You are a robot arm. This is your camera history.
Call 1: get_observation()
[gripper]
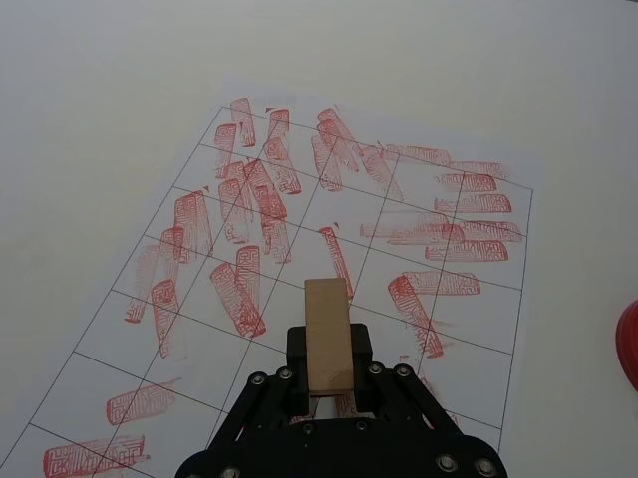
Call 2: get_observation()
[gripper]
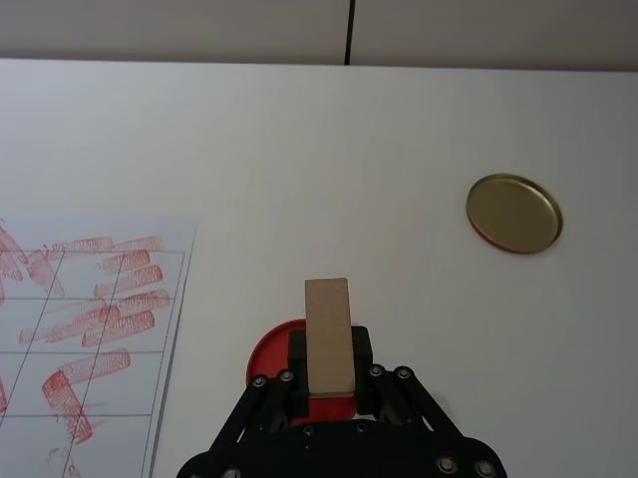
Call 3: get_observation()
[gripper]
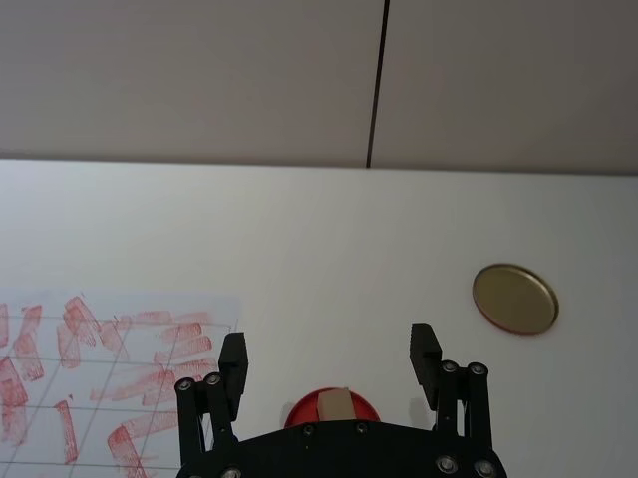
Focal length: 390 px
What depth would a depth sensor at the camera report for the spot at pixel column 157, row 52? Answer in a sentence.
The depth is 35.0 cm.
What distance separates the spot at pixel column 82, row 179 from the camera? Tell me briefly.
39.3 cm from the camera.
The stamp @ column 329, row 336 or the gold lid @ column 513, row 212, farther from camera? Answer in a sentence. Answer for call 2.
The gold lid is further.
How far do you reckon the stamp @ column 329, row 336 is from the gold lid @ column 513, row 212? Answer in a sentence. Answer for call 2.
They're about 19.1 cm apart.
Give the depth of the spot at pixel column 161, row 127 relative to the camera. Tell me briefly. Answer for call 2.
Roughly 30.3 cm from the viewpoint.
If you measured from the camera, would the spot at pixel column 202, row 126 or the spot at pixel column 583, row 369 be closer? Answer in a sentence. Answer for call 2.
The spot at pixel column 583, row 369 is closest.
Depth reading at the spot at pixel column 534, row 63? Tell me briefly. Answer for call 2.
Around 37.0 cm.
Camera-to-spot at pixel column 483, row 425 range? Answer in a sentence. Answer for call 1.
The spot at pixel column 483, row 425 sits about 16.9 cm away.
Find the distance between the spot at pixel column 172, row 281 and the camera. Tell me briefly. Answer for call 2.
Roughly 24.6 cm.
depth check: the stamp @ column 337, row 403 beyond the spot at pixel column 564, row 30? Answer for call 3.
No.
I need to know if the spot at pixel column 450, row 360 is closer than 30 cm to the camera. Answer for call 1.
Yes.
